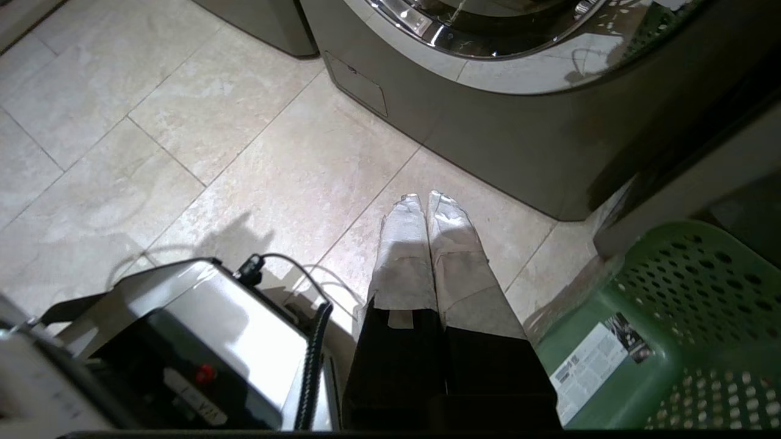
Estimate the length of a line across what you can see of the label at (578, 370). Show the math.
Actual size: about 7.5 cm
Opposite edges: (566, 359), (598, 388)
Apparent size = sqrt((598 - 566)^2 + (388 - 359)^2) = 43 px
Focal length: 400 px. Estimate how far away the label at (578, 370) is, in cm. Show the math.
Depth = focal length * actual size / apparent size = 400 * 7.5 / 43 = 69.8 cm
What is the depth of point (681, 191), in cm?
50.8
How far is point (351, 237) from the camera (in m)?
0.85
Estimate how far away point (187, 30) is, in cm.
110.7
